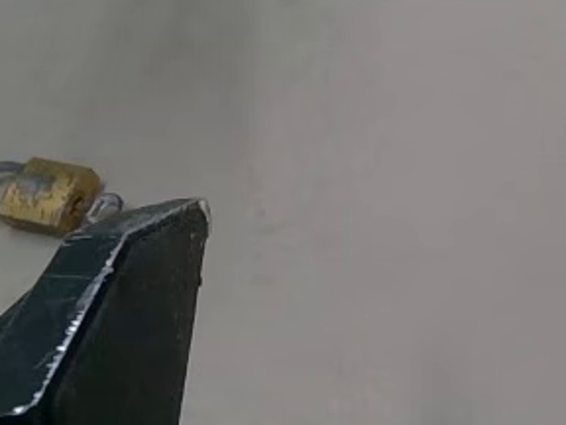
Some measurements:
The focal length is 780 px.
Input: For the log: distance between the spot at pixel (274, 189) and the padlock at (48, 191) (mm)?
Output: ~68 mm.
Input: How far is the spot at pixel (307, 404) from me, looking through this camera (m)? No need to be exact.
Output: ~0.20 m.
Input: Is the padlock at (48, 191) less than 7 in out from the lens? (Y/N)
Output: N.
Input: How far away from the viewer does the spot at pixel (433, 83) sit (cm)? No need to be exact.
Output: ~26 cm.
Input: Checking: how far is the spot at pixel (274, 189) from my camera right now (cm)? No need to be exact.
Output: ~24 cm.
